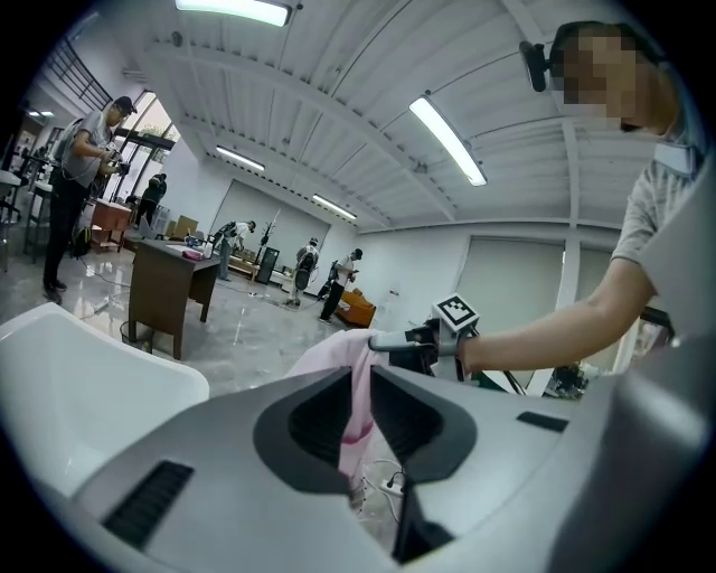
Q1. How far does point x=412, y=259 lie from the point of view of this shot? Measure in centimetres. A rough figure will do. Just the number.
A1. 353

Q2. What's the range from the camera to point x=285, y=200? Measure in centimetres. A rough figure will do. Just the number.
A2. 406

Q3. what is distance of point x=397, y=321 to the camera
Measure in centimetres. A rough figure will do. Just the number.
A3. 331

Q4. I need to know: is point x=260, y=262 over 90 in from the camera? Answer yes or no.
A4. Yes.

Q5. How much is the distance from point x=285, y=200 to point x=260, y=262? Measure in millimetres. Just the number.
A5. 1872

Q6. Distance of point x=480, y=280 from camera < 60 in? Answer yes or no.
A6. No.

